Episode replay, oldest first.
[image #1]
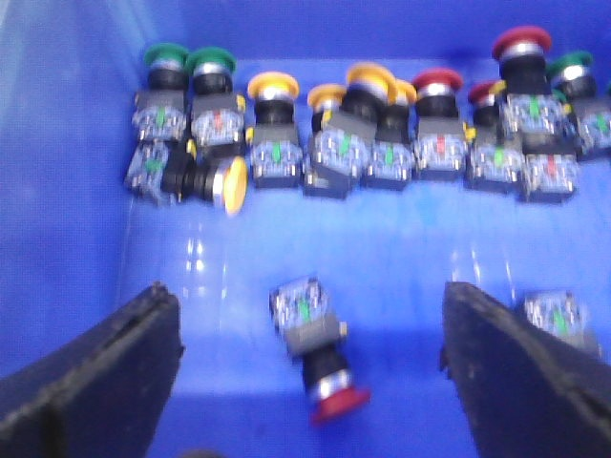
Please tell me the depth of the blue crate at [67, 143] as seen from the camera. Maybe 25.1 centimeters.
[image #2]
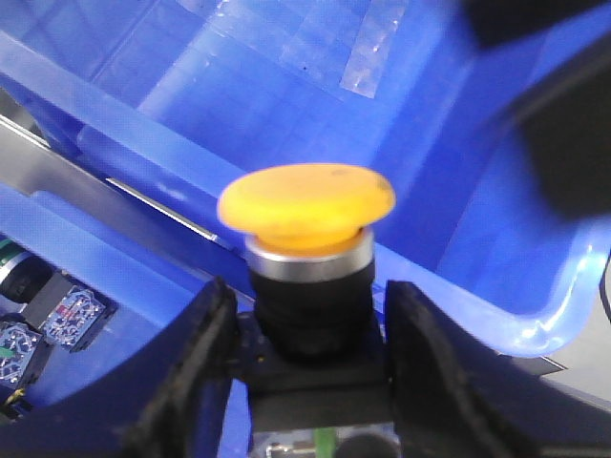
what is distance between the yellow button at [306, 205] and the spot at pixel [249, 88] Roughly 30.9 centimeters.
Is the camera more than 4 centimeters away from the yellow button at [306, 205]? yes
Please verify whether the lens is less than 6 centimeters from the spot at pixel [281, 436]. no
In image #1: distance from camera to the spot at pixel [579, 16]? I'd say 35.1 centimeters.
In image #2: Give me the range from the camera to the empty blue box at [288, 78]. 38.3 centimeters from the camera.
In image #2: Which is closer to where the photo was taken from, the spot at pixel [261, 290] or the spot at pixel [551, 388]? The spot at pixel [551, 388] is the nearer one.
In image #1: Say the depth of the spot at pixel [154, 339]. Roughly 9.1 centimeters from the viewpoint.
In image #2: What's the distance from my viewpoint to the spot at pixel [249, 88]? It's about 37.5 centimeters away.
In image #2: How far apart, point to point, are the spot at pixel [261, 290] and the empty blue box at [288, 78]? About 31.4 centimeters, straight-line.
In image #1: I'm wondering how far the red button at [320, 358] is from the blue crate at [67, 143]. I'd say 18.4 centimeters.
